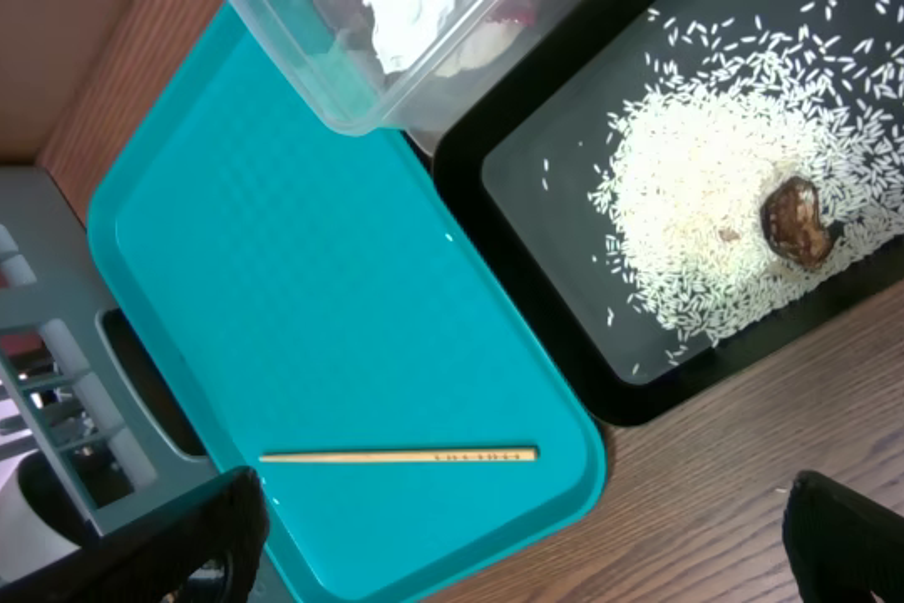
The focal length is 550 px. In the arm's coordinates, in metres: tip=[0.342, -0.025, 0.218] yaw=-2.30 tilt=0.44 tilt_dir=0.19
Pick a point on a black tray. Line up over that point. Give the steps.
Black tray: pixel (524, 235)
Spot straight below the gripper: (665, 300)
Offset right in the image ≈ -0.083 m
Offset up in the image ≈ 0.034 m
Image right, in the arm's axes = (cos(yaw), sin(yaw)) = (cos(-2.30), sin(-2.30)) = (-0.666, -0.746)
Image up, in the arm's axes = (-sin(yaw), cos(yaw)) = (0.746, -0.666)
Move = offset right * image right + offset up * image up = -0.083 * (-0.666, -0.746) + 0.034 * (0.746, -0.666) = (0.081, 0.039) m
New position = tip + move = (0.342, -0.025) + (0.081, 0.039) = (0.423, 0.014) m
Length of the move = sqrt(0.081^2 + 0.039^2) = 0.090 m
Lined up before moving (within 0.02 m)? 0.090 >= 0.02, so no
